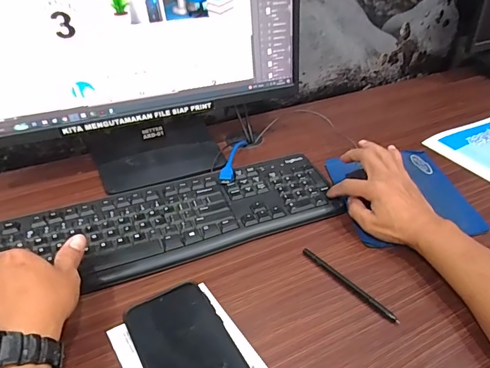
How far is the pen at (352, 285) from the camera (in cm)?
42.3
